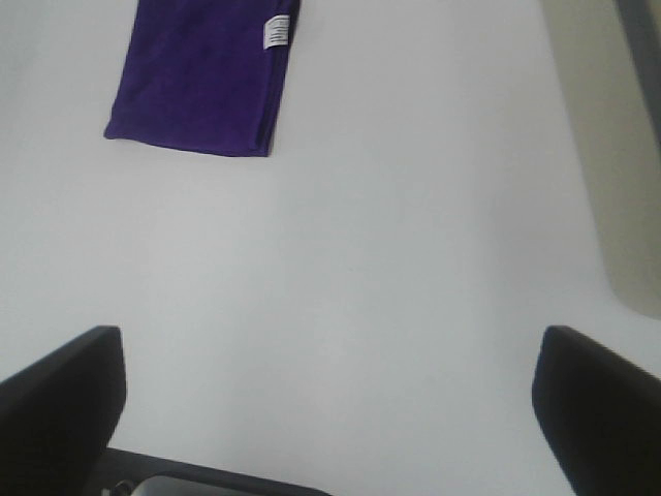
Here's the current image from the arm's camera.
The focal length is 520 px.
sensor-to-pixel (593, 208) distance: 38.6 centimeters.
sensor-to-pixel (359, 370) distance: 40.3 centimeters.
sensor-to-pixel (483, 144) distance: 41.7 centimeters.
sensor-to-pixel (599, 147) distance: 39.4 centimeters.
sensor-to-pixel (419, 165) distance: 42.5 centimeters.
